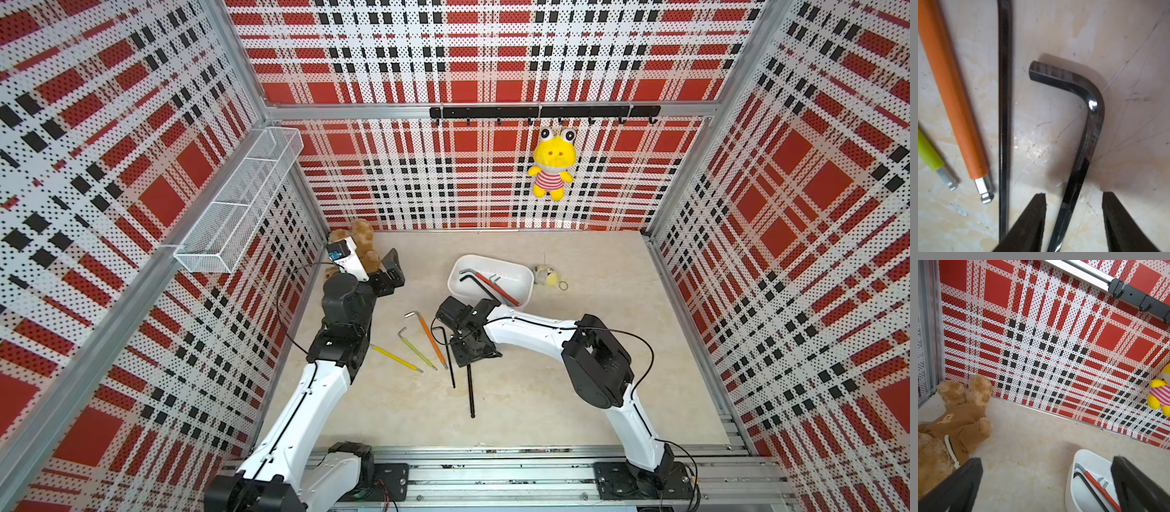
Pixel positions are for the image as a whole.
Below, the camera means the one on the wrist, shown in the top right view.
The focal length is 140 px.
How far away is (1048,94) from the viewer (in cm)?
8.9

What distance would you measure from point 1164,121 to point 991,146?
0.117 metres

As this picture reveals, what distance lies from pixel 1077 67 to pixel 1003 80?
1.80 inches

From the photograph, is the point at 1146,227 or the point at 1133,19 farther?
the point at 1146,227

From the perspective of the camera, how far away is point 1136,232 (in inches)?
2.28

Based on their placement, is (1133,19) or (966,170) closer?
(1133,19)

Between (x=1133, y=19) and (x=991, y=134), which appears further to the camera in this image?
(x=991, y=134)

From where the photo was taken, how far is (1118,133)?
0.277ft

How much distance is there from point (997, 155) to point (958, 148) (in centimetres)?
2.9

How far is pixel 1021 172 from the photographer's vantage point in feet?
0.358

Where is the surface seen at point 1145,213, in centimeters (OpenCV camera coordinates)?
(7.6, 6.2, 9.5)

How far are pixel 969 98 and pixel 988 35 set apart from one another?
1.51 inches

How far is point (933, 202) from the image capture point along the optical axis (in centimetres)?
13.6

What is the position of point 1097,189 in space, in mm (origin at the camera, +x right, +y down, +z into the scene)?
(39, 43, 99)

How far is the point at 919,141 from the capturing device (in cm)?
11.6

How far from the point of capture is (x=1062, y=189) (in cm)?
10.5

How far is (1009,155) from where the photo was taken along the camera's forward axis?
0.354 ft

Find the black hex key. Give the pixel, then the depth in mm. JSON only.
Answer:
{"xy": [1096, 113], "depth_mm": 79}
